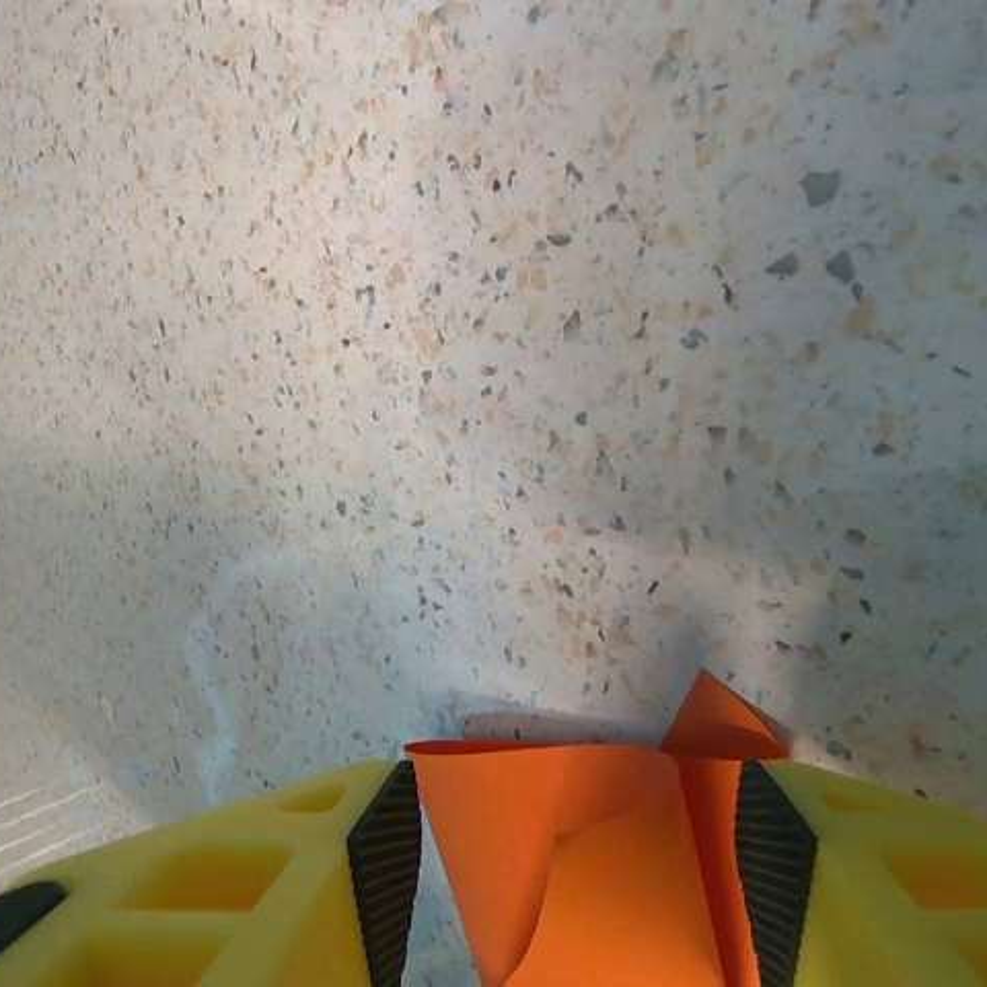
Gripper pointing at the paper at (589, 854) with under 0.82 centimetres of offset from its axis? no
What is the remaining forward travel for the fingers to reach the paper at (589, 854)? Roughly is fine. 1 centimetre
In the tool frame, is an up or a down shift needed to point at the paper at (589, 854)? down
